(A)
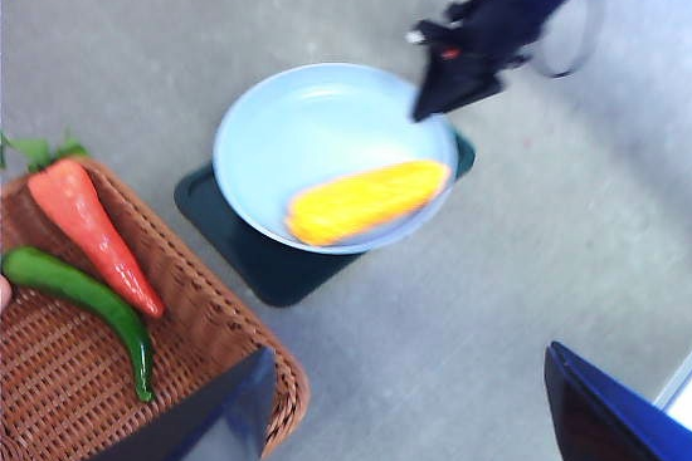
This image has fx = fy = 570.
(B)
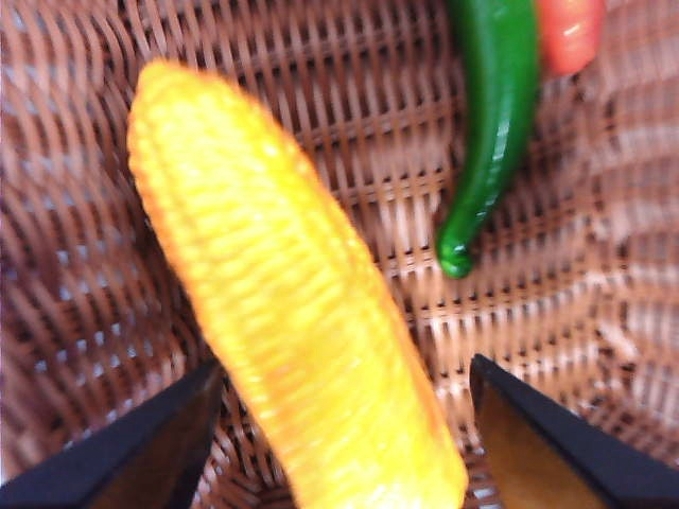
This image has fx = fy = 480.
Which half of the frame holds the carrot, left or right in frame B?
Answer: right
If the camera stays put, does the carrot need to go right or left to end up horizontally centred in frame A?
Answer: right
